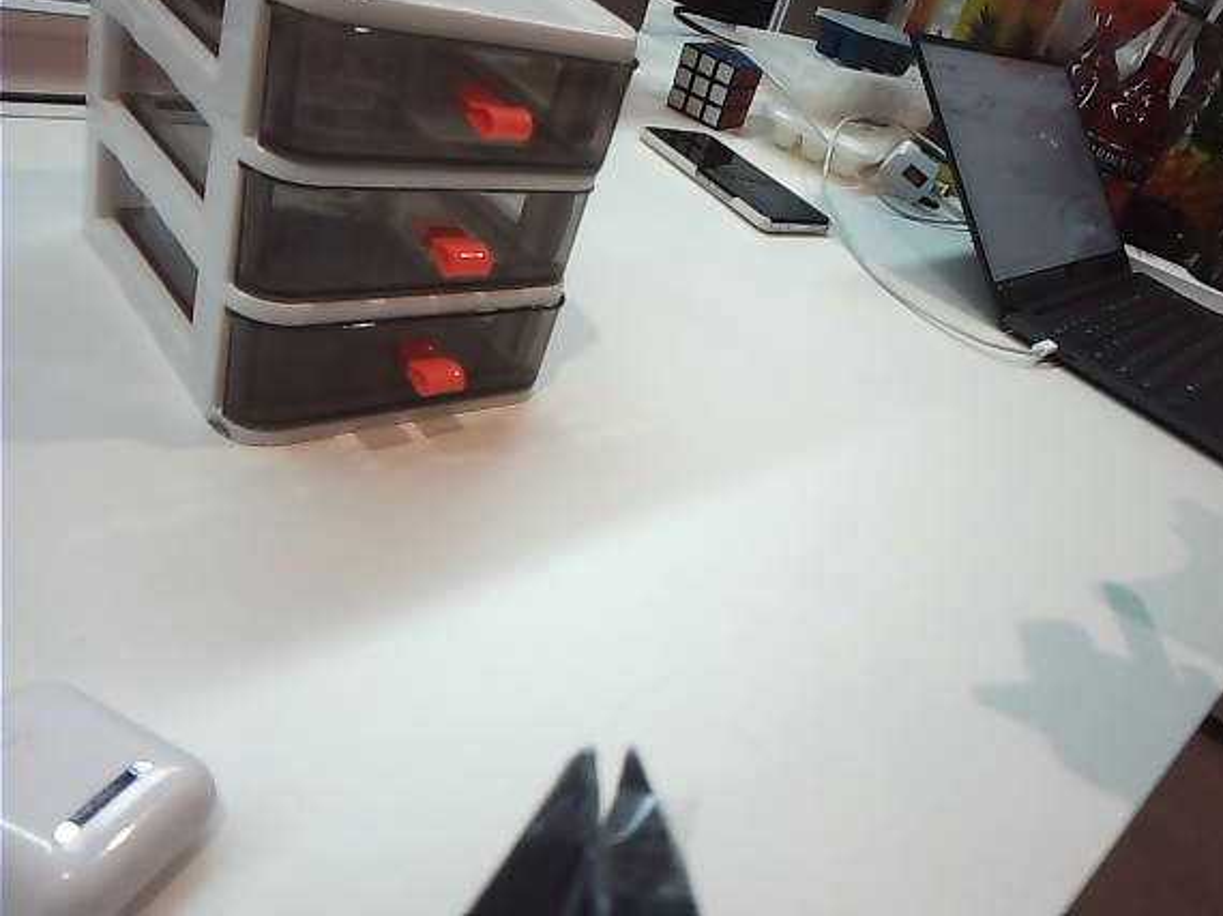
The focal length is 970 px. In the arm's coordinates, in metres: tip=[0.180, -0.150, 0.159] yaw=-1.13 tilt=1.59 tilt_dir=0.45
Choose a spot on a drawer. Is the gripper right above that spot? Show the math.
Drawer: pixel (355, 91)
Where the gripper would land: below the image
Gap right in the image ≈ -0.096 m
Gap up in the image ≈ 0.221 m
Image right, in the arm's axes = (cos(yaw), sin(yaw)) = (cos(-1.13), sin(-1.13)) = (0.427, -0.904)
Image up, in the arm's axes = (-sin(yaw), cos(yaw)) = (0.904, 0.427)
Move = gap right × image right + gap up × image up = -0.096 × (0.427, -0.904) + 0.221 × (0.904, 0.427) = (0.159, 0.181) m
Goal = tip + move = (0.180, -0.150) + (0.159, 0.181) = (0.339, 0.031) m
Length of the move = √(0.159² + 0.181²) = 0.241 m
Lined up (within 0.02 m)? 0.241 ≥ 0.02, so no
